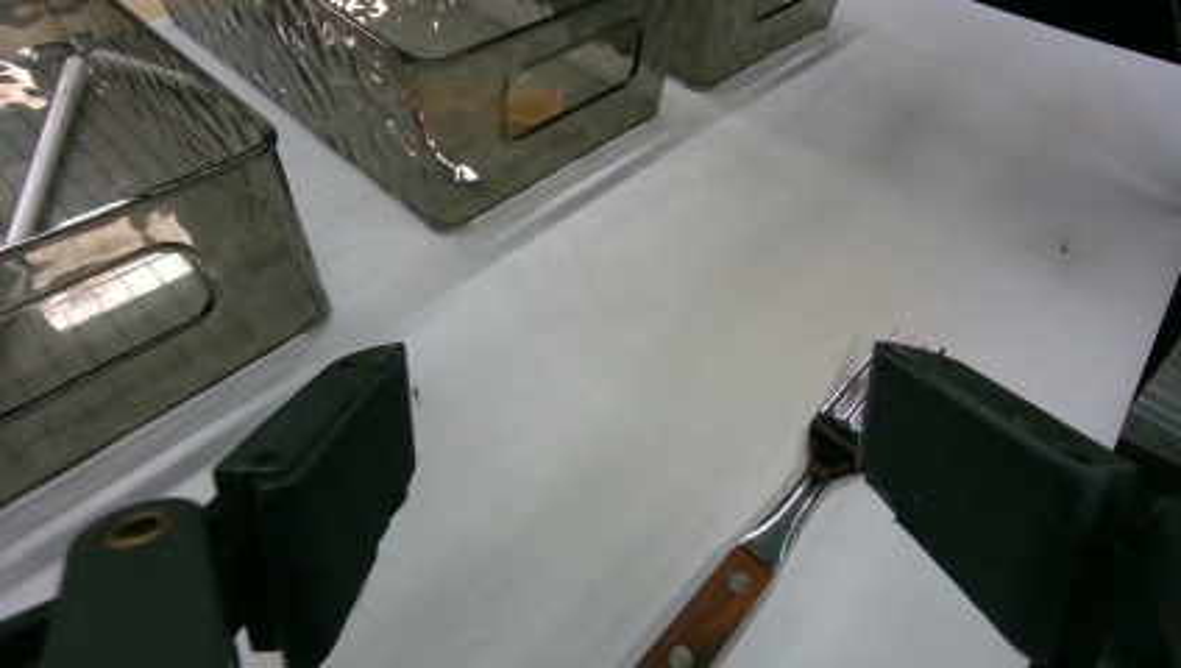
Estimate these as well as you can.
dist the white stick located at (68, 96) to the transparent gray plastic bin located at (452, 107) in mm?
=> 206 mm.
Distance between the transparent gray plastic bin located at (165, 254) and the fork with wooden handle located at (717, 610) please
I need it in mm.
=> 178 mm.
